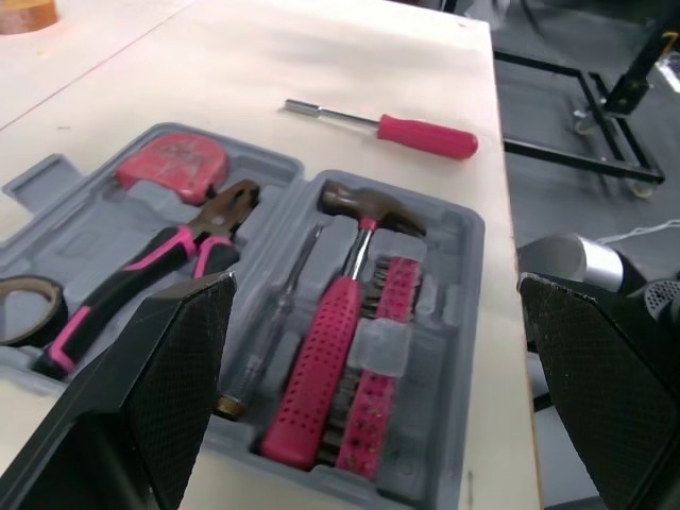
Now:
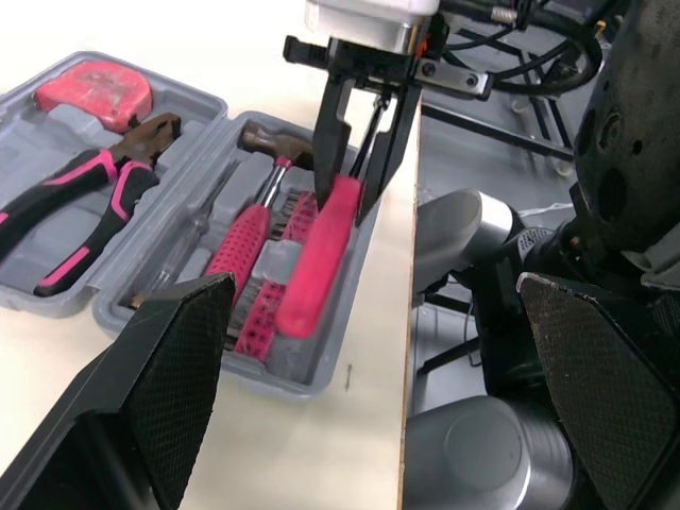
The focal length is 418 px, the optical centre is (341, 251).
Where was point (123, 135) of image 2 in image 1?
[201, 207]
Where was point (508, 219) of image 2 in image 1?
[616, 265]
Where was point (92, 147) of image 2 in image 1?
[171, 224]
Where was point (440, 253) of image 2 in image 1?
hidden
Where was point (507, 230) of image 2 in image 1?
[618, 277]
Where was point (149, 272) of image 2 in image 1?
[233, 366]
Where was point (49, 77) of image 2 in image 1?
[128, 154]
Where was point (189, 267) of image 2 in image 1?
[278, 357]
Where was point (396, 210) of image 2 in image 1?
[497, 271]
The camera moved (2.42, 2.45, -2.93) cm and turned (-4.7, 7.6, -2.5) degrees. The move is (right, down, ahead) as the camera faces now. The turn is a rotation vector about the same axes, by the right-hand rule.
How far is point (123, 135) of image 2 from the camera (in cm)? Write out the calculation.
In image 1: (201, 207)
Lens distortion: small
Corrected for the turn = (201, 207) rotated by (4.7, -7.6, 2.5) degrees = (137, 161)
Parallax in y = 161 - 135 = 26 px
Pixels from centre = 161 - 251 = -90 px
Depth = (focal length * move down - pixels from centre * move ahead) / parallax = (418 * 2.45 - (-90) * (-2.93)) / 26 = (1024.1 - 263.7) / 26 = 760.4 / 26 = 29.2 cm
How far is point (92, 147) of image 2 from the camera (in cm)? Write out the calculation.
In image 1: (171, 224)
Lens distortion: small
Corrected for the turn = (171, 224) rotated by (4.7, -7.6, 2.5) degrees = (102, 177)
Parallax in y = 177 - 147 = 30 px
Pixels from centre = 177 - 251 = -74 px
Depth = (focal length * move down - pixels from centre * move ahead) / parallax = (418 * 2.45 - (-74) * (-2.93)) / 30 = (1024.1 - 216.82) / 30 = 807.28 / 30 = 26.9 cm
